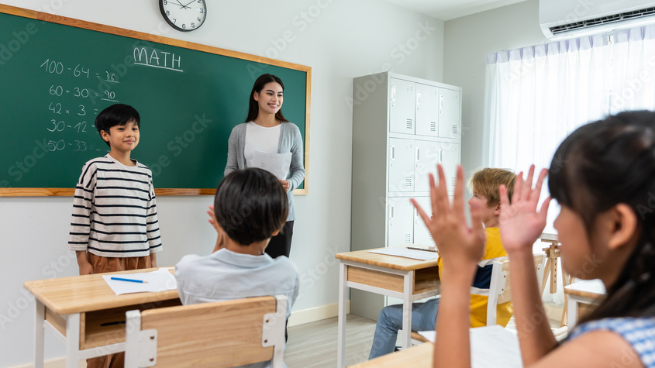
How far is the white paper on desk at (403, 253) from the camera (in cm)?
274.6
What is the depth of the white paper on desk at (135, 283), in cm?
183.7
